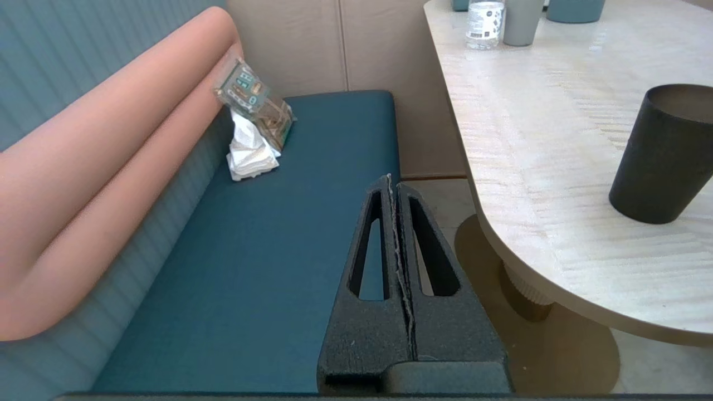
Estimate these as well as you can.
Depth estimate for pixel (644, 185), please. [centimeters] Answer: about 34.2cm
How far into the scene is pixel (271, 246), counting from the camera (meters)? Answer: about 0.851m
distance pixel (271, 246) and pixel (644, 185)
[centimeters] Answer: about 70.7cm
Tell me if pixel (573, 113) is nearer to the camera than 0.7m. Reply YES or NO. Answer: YES
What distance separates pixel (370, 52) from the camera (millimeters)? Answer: about 1450mm
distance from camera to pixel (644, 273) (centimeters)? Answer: about 31.8cm
